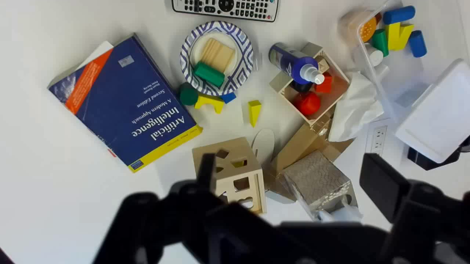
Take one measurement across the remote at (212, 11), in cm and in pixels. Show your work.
Physical size ≈ 19.9 cm
Edges: (175, 11), (276, 11)
Apparent size = 276 - 175 = 101 px
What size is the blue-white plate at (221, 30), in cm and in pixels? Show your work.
Physical size ≈ 14.8 cm
Edges: (217, 21), (217, 95)
Apparent size = 95 - 21 = 74 px
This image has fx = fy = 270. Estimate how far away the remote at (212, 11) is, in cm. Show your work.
Depth = focal length × physical size / apparent size = 270 × 19.9 / 101 = 53.2 cm
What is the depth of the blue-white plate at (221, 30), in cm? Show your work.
Depth = focal length × physical size / apparent size = 270 × 14.8 / 74 = 54.0 cm
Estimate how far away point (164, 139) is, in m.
0.590
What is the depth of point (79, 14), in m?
0.482
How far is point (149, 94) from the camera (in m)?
0.535
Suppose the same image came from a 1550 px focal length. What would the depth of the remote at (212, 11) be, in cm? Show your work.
Depth = focal length × physical size / apparent size = 1550 × 19.9 / 101 = 305.4 cm
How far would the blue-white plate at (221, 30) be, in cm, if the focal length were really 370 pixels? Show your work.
Depth = focal length × physical size / apparent size = 370 × 14.8 / 74 = 74.0 cm
